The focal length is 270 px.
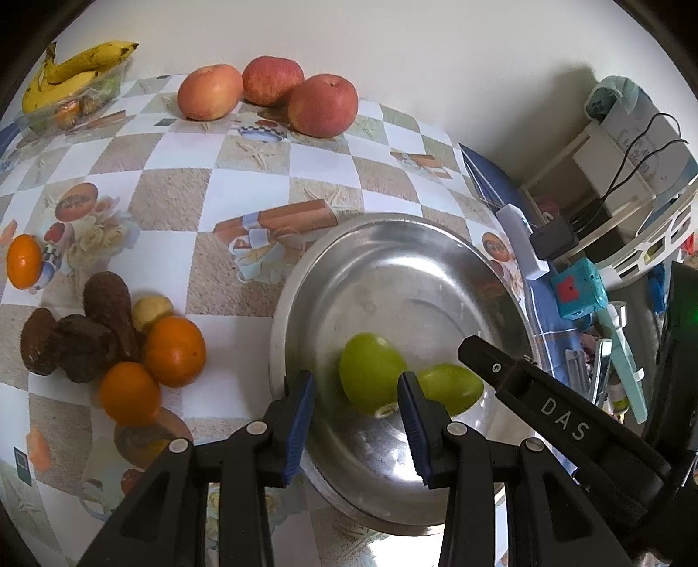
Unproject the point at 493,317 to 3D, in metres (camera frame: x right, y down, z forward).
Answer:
(0.136, 0.010, 0.235)

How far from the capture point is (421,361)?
195 millimetres

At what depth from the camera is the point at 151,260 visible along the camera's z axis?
0.140 meters

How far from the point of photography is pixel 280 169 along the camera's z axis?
0.671 ft

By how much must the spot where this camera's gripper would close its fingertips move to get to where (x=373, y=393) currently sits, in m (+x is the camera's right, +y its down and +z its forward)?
(0.011, 0.011, 0.006)

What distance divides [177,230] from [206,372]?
10.1cm

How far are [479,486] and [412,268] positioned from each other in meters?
0.189

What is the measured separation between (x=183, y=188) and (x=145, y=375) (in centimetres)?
14.5

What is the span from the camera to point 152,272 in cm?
13.8

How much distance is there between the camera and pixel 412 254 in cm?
22.0

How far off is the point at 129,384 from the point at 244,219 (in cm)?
13.6

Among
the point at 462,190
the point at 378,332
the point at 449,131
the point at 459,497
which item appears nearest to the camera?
the point at 459,497

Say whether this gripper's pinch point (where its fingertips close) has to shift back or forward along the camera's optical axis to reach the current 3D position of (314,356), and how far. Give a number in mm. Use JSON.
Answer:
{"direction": "forward", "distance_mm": 29}

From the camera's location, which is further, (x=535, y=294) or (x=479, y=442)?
(x=535, y=294)

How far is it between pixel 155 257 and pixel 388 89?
416 millimetres

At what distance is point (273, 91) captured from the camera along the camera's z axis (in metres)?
0.225

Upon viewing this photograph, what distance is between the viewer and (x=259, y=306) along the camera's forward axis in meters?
0.163

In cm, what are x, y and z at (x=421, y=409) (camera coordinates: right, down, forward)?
(2.4, 3.6, 8.8)

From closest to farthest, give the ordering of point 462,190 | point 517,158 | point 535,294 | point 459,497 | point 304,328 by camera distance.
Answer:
point 459,497 → point 304,328 → point 535,294 → point 462,190 → point 517,158

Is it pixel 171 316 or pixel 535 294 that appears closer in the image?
pixel 171 316

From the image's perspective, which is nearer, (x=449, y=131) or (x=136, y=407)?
(x=136, y=407)

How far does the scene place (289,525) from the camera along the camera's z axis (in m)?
0.115

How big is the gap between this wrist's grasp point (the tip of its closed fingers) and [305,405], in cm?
3.9

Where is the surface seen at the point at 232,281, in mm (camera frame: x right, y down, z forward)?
(-78, -16, 161)

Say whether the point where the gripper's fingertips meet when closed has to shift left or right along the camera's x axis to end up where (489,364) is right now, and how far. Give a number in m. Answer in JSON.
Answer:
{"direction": "right", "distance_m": 0.074}

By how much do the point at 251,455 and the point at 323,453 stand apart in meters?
0.077

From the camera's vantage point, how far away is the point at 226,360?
14.2 cm
